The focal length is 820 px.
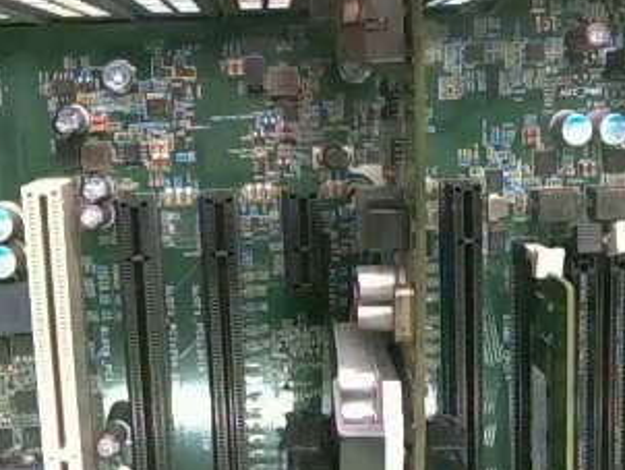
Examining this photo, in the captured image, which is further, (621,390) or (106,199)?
(621,390)

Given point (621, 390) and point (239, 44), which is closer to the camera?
point (239, 44)

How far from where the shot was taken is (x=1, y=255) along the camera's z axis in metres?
0.200

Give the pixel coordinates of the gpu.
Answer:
(371, 446)

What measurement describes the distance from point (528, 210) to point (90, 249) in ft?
0.373

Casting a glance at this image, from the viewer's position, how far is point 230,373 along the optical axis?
21.6cm

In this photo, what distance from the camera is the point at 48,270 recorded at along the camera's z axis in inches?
7.71

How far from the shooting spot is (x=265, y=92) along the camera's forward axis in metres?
0.204

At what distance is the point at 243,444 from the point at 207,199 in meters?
0.066

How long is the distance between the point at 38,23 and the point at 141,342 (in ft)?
0.275

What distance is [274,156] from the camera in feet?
0.679

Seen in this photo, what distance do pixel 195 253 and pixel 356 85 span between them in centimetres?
5.9

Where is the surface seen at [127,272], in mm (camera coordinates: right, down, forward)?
(-47, 9, 209)

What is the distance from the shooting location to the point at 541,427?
0.690 ft

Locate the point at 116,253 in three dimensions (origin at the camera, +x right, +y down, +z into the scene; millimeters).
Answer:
(-49, 4, 208)

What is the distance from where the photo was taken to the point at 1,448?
0.215 m

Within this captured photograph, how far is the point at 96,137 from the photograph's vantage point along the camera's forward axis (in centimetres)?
20.3
